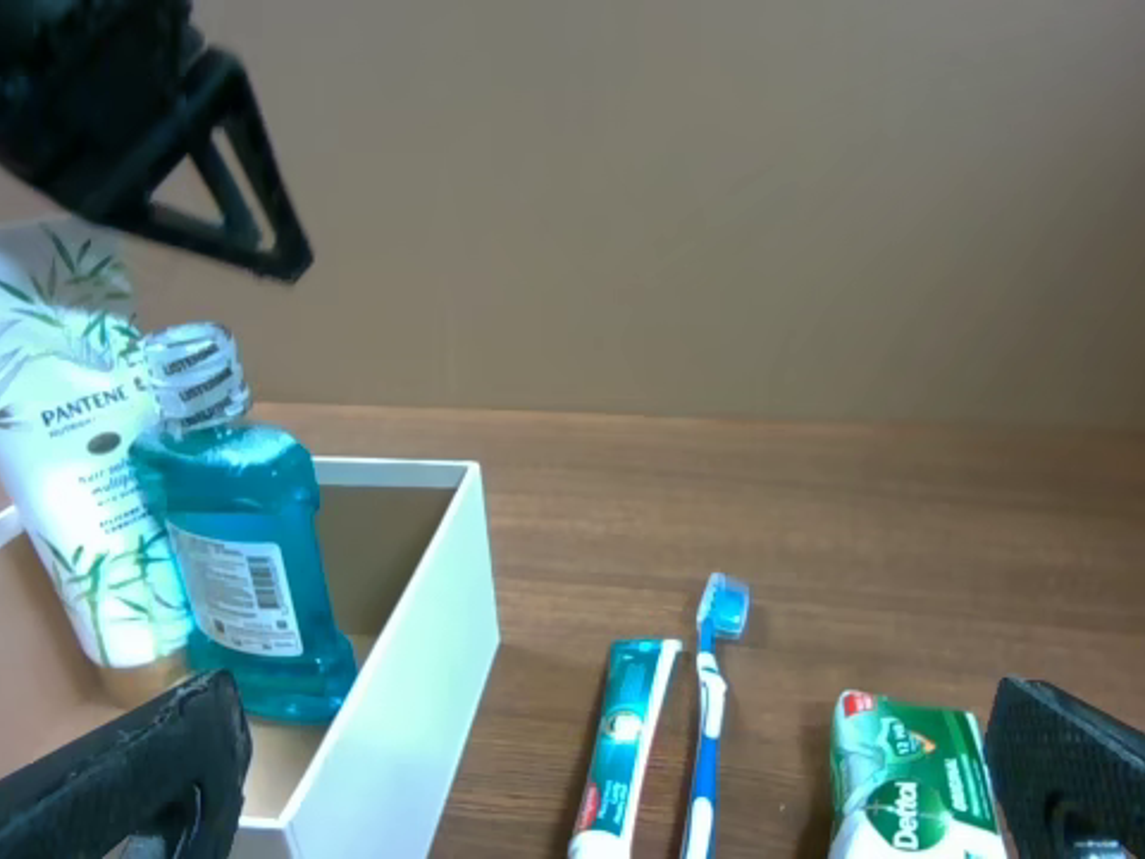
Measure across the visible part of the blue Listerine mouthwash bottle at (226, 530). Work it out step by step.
Real size ≈ 6.4 cm
Edge pixels: (171, 547), (318, 504)
Size in pixels = sqrt((318 - 171)^2 + (547 - 504)^2) = 153 px
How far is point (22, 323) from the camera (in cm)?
28.0
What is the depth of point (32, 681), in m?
0.325
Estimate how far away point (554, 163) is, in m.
0.554
